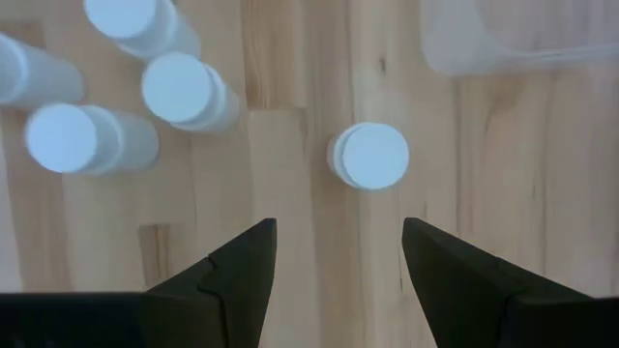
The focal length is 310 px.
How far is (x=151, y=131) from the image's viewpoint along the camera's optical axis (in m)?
0.222

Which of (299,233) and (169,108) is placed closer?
(169,108)

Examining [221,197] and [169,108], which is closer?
[169,108]

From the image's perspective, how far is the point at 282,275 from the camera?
24.0 cm

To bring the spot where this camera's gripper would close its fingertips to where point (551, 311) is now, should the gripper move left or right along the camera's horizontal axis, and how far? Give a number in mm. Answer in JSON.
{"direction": "right", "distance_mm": 27}

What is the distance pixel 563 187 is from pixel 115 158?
0.317 meters

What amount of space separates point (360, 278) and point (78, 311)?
0.227m

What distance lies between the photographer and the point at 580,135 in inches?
9.48

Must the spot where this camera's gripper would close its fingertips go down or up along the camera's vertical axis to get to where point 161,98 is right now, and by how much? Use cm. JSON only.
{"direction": "up", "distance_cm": 5.8}

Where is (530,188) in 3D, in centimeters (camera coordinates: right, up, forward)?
(17.1, -0.9, 24.2)

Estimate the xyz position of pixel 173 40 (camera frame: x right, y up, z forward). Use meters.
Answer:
(-0.078, 0.078, 0.179)

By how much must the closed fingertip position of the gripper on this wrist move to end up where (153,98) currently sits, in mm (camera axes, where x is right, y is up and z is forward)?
(-90, 58, 49)

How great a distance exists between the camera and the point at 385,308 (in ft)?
0.804

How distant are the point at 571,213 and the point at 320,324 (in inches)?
8.48

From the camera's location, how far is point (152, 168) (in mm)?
231

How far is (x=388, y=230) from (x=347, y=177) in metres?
0.090

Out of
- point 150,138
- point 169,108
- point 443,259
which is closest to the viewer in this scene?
point 443,259

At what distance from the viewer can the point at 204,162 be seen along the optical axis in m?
0.232

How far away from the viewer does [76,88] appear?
0.217 meters

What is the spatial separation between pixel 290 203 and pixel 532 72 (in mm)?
208

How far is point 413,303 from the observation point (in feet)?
0.806

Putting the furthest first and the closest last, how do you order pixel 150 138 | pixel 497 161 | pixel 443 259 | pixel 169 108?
pixel 497 161, pixel 150 138, pixel 169 108, pixel 443 259

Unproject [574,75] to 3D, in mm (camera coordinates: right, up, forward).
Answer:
(201, 76, 237)

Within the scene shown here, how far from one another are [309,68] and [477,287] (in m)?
0.196

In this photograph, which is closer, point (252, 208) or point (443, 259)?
point (443, 259)

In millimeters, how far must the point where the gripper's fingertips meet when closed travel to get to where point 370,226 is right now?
137

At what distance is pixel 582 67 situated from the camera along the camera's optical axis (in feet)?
0.776
